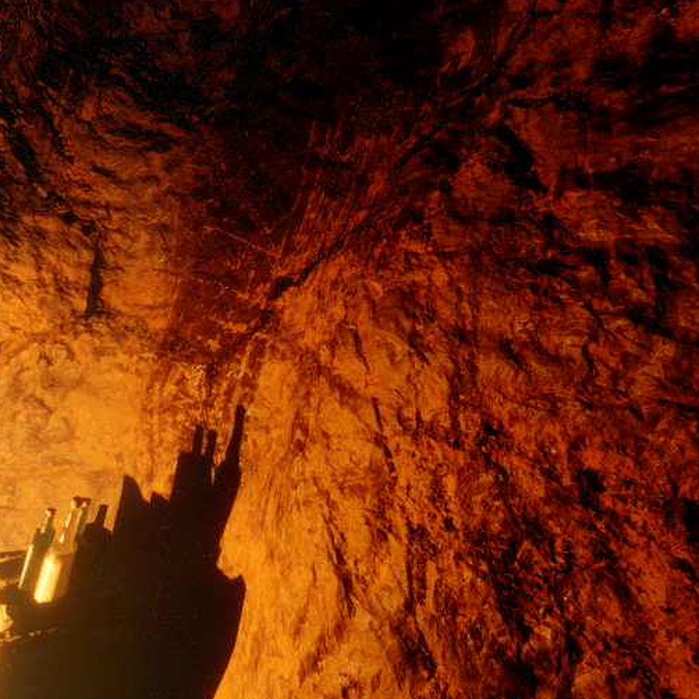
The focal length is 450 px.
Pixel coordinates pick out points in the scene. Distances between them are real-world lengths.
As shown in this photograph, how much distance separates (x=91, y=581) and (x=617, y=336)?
230 centimetres

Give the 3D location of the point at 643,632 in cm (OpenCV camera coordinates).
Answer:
(71, 69, 114)

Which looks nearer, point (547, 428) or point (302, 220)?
point (547, 428)

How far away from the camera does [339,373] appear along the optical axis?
1.68 metres

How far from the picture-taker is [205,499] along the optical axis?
8.34 ft

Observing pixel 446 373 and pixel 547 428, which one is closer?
pixel 547 428

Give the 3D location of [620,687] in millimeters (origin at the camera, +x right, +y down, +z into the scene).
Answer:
(665, 834, 1159)

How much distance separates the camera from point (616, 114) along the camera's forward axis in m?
1.21

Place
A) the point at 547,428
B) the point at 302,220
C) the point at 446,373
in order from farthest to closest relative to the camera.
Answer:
the point at 302,220, the point at 446,373, the point at 547,428

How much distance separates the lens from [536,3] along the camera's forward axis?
57.4 inches

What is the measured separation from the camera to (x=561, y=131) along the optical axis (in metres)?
1.34

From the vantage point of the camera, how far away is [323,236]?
2.19 m

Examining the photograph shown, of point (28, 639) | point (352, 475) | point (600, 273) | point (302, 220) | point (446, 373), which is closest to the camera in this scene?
point (600, 273)

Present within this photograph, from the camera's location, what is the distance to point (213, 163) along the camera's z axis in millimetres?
2844

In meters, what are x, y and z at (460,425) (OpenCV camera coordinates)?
(0.34, 0.23, 1.41)

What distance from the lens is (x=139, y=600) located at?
8.89 feet

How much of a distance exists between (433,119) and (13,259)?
2.45 meters

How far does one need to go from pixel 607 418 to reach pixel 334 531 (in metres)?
0.92

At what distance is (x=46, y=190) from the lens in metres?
2.62

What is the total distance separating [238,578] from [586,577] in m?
1.64

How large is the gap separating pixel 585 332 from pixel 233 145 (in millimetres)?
2486

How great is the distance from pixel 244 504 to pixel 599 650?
5.37ft
